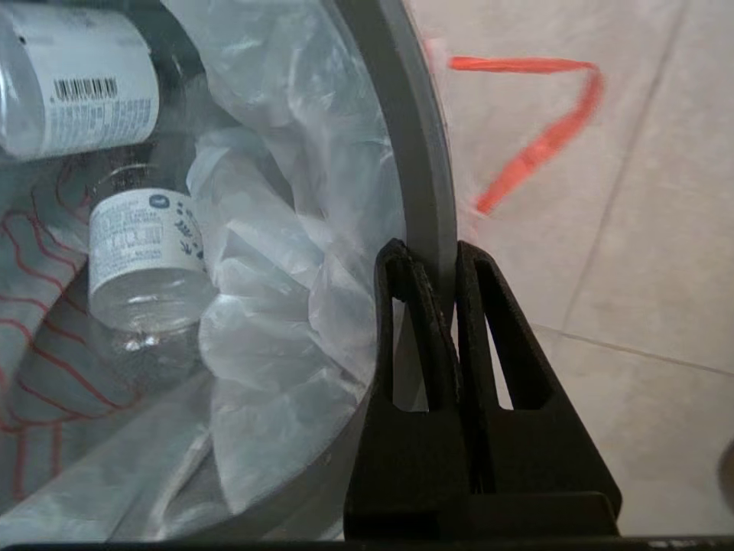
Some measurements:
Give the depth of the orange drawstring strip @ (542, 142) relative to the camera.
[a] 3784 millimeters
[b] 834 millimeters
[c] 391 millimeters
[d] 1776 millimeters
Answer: c
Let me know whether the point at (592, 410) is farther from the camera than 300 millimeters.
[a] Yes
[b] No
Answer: a
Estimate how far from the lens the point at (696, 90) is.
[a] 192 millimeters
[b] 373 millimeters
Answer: b
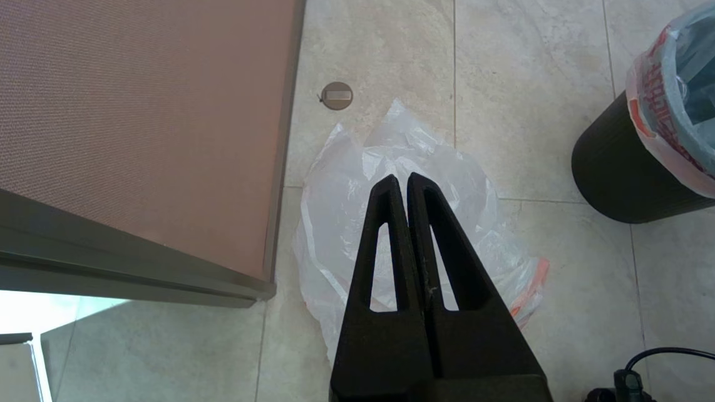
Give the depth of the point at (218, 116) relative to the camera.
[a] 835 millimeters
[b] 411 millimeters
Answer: b
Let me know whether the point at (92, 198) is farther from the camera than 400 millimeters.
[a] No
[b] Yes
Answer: a
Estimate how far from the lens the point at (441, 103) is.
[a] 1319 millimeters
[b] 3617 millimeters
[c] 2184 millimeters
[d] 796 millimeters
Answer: d
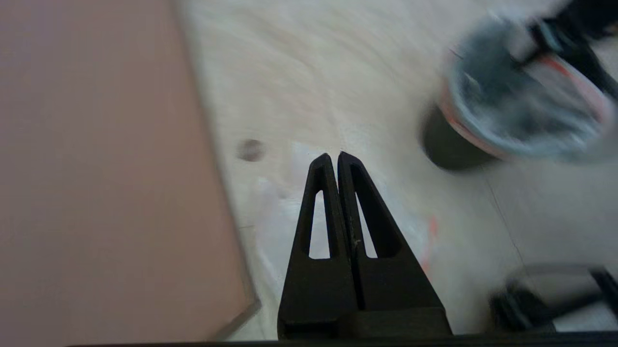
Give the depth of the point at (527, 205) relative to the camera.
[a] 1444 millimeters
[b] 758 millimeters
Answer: b
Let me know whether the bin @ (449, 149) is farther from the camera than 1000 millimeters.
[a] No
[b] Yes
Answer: a
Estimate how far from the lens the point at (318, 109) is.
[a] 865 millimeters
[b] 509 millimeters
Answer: a
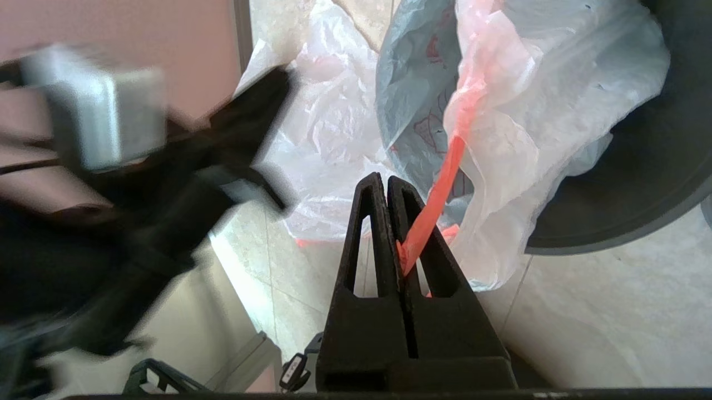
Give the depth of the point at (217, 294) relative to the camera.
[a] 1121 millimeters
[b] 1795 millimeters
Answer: a
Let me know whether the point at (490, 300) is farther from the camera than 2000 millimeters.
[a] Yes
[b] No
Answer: b
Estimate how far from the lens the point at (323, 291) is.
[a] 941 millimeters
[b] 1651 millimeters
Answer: a
